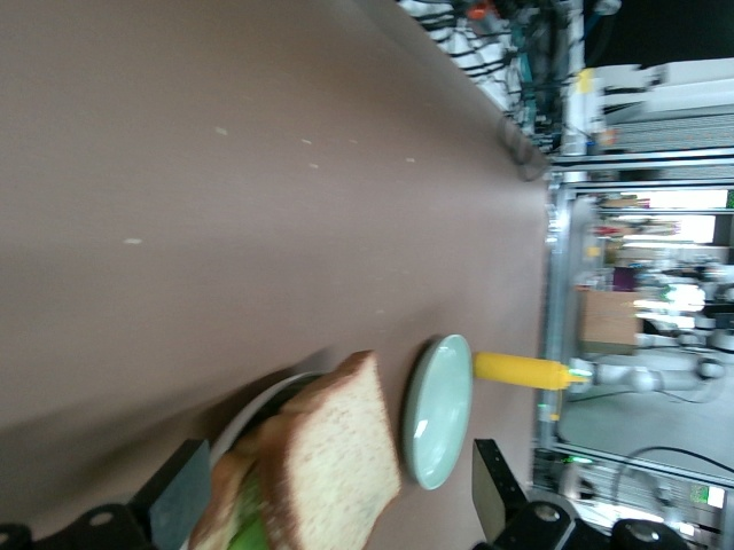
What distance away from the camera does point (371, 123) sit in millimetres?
433

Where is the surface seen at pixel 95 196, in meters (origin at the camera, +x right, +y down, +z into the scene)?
(-0.131, -0.040, 0.210)

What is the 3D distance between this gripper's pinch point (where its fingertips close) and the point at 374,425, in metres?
0.173

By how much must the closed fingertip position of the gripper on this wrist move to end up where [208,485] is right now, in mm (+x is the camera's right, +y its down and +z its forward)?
(-45, 7, -15)

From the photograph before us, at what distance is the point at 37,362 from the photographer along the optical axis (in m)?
0.193

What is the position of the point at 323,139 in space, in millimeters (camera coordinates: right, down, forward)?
(-39, -116, 366)

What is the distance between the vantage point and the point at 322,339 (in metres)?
0.385

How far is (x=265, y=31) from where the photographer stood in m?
0.301

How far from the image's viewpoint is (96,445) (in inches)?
8.60

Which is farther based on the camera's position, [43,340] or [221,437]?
[221,437]

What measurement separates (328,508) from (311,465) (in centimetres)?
3.6

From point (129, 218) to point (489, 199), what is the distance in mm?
708

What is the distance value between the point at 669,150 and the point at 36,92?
5.210ft

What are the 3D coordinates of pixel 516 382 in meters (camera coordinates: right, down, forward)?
(0.262, 0.184, 0.796)

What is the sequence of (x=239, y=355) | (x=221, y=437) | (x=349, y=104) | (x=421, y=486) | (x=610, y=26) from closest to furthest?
1. (x=221, y=437)
2. (x=239, y=355)
3. (x=349, y=104)
4. (x=421, y=486)
5. (x=610, y=26)

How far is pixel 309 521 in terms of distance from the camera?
25.5cm

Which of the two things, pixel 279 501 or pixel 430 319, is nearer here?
pixel 279 501

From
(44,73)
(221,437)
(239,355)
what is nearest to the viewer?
(44,73)

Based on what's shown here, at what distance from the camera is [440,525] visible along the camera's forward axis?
705mm

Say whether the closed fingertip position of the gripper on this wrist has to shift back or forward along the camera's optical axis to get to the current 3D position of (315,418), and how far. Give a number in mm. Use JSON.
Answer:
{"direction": "forward", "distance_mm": 101}

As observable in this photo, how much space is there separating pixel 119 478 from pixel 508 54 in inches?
35.79

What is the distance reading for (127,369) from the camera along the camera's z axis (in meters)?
0.230

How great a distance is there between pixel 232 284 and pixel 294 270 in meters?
0.063

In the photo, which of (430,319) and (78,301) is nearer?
(78,301)

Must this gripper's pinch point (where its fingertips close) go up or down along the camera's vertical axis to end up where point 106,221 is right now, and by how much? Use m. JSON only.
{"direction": "up", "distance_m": 0.091}

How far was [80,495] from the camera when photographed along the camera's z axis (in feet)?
0.699

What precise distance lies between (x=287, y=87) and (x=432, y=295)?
14.09 inches
